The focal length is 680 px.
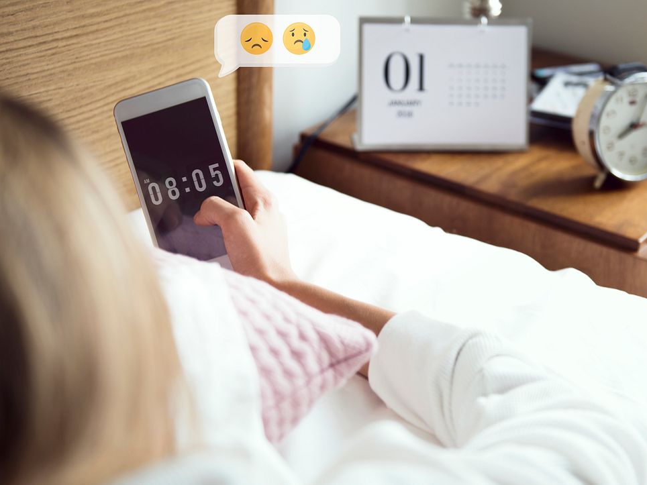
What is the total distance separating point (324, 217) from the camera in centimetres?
82

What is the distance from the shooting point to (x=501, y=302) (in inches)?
26.3

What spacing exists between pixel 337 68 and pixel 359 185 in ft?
0.92

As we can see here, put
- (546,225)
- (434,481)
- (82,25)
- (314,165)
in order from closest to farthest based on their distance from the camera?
1. (434,481)
2. (82,25)
3. (546,225)
4. (314,165)

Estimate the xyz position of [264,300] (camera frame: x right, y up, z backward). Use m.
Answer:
(-0.03, -0.03, -0.40)

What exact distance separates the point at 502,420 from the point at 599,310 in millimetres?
289

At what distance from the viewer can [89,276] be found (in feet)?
0.82

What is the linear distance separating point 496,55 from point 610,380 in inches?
24.3

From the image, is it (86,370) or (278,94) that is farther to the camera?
(278,94)

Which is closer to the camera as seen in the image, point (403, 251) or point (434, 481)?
point (434, 481)

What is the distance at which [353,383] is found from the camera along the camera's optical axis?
22.4 inches

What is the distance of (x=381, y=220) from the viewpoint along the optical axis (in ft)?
2.71

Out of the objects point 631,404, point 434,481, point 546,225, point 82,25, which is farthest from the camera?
point 546,225

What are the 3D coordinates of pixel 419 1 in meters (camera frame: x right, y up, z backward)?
(0.19, 0.47, -1.34)

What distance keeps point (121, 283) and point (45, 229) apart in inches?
1.3

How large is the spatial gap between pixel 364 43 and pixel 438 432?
2.19ft

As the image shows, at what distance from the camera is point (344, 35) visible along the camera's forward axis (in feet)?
3.92

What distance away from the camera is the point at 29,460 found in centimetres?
24

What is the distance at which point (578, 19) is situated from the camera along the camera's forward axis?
1.37 meters

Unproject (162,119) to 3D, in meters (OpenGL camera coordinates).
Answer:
(-0.15, 0.11, -0.63)

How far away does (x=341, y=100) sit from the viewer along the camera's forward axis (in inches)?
49.5

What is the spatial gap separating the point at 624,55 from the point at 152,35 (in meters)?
0.95

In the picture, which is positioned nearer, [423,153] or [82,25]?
[82,25]
